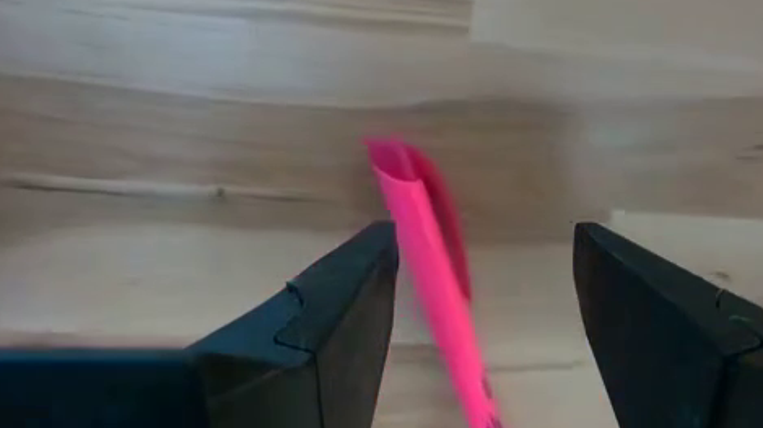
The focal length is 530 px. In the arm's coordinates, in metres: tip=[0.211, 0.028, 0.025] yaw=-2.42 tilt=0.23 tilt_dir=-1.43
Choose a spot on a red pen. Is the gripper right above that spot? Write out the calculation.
Red pen: at (428, 249)
Spot straight below the gripper: (464, 202)
Offset right in the image ~ -0.011 m
Offset up in the image ~ -0.011 m
Image right, in the arm's axes = (cos(yaw), sin(yaw)) = (cos(-2.42), sin(-2.42)) = (-0.751, -0.661)
Image up, in the arm's axes = (-sin(yaw), cos(yaw)) = (0.661, -0.751)
Move = offset right * image right + offset up * image up = -0.011 * (-0.751, -0.661) + (-0.011) * (0.661, -0.751) = (0.001, 0.016) m
New position = tip + move = (0.211, 0.028) + (0.001, 0.016) = (0.212, 0.044) m
Distance to move = sqrt(0.001**2 + 0.016**2) = 0.016 m
Lined up (within 0.02 m)? 0.016 < 0.02, so yes
